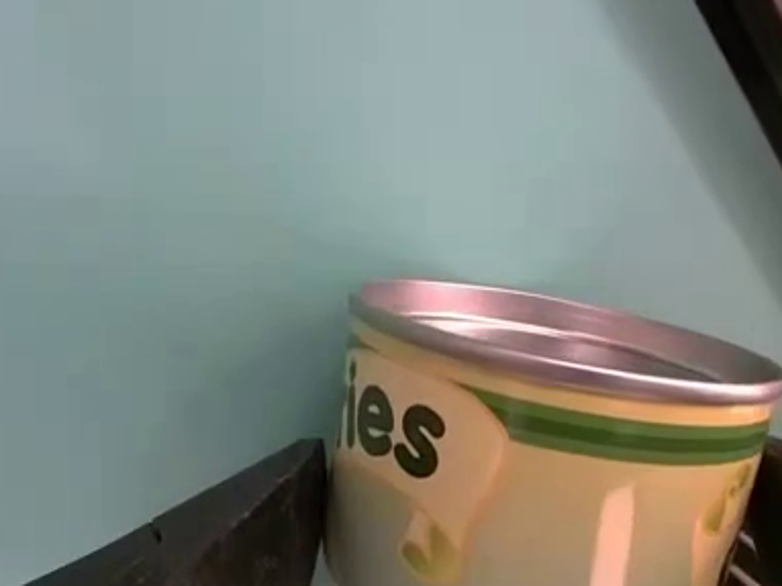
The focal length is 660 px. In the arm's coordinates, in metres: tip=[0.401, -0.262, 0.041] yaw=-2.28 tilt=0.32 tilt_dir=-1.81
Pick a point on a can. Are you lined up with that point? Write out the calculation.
Can: pixel (554, 433)
Spot straight below the gripper: (555, 476)
Gap right in the image ≈ -0.013 m
Gap up in the image ≈ 0.018 m
Image right, in the arm's axes = (cos(yaw), sin(yaw)) = (cos(-2.28), sin(-2.28)) = (-0.651, -0.759)
Image up, in the arm's axes = (-sin(yaw), cos(yaw)) = (0.759, -0.651)
Move = gap right × image right + gap up × image up = -0.013 × (-0.651, -0.759) + 0.018 × (0.759, -0.651) = (0.022, -0.002) m
Goal = tip + move = (0.401, -0.262) + (0.022, -0.002) = (0.423, -0.264) m
Length of the move = √(0.022² + (-0.002)²) = 0.022 m
Lined up (within 0.02 m)? 0.022 ≥ 0.02, so no
